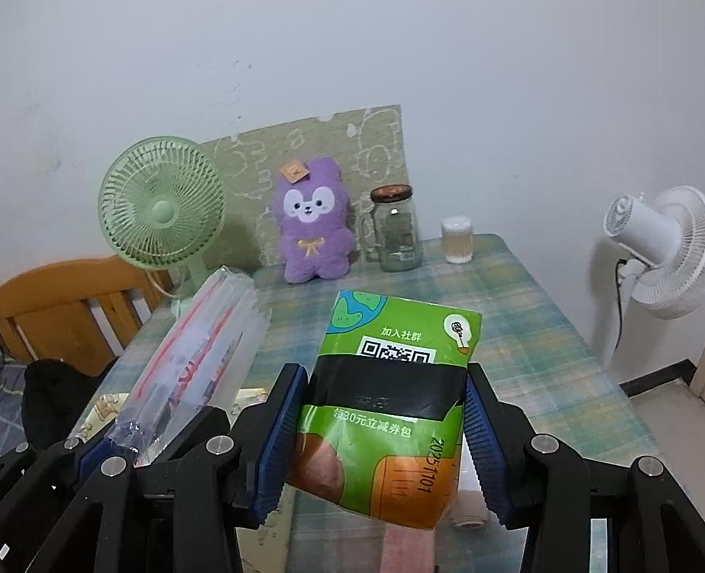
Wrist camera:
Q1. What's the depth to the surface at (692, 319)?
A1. 86 cm

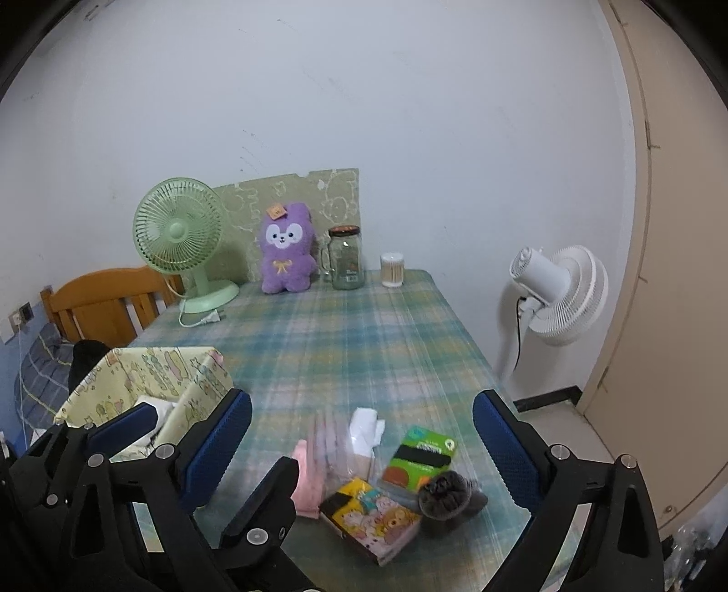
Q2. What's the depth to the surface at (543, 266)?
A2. 57 cm

